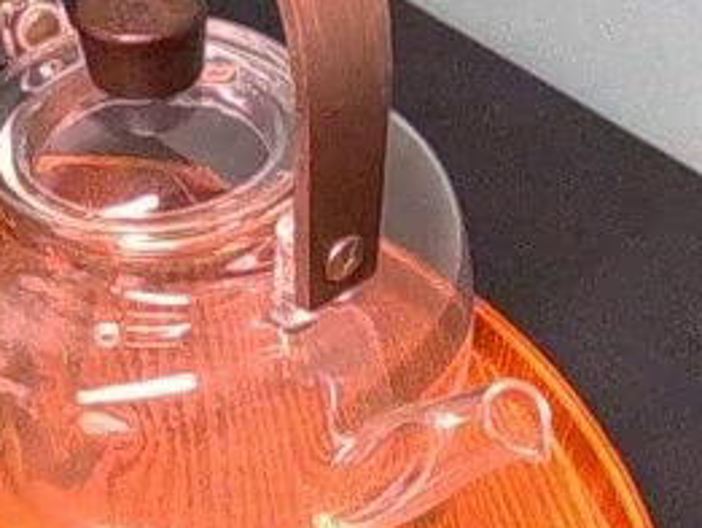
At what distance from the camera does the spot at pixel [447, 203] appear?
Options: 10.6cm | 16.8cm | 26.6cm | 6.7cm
26.6cm

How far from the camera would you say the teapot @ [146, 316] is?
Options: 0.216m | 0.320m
0.216m

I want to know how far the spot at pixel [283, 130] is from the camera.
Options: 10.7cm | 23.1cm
23.1cm

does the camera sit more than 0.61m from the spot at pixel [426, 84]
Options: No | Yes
No

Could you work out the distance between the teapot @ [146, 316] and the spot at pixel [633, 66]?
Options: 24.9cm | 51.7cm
24.9cm

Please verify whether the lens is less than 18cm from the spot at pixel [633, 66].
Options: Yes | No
No

